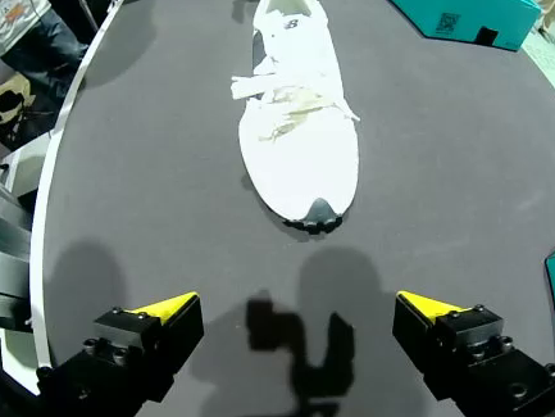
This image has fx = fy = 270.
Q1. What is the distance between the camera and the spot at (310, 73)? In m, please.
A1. approximately 0.202 m

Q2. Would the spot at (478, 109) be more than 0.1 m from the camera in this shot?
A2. yes

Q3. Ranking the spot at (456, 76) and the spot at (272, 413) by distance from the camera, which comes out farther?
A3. the spot at (456, 76)

